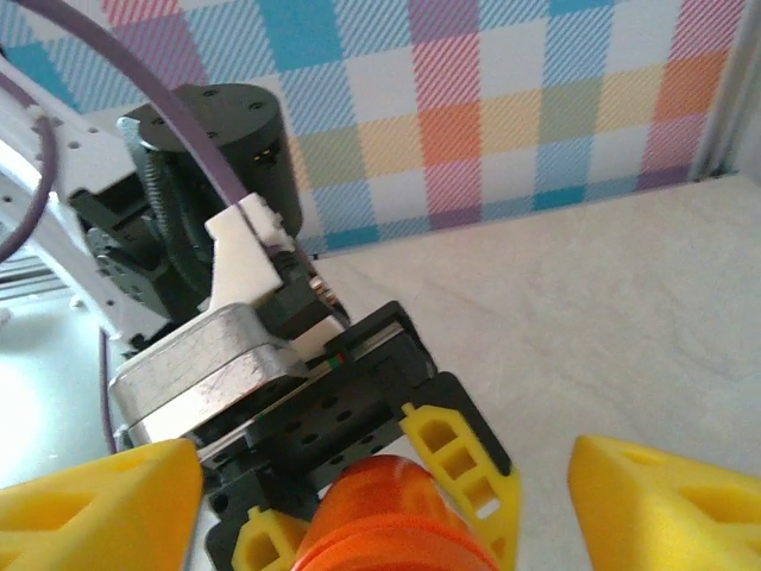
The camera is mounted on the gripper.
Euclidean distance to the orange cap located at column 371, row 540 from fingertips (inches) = 0.7
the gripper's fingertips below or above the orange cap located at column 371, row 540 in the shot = above
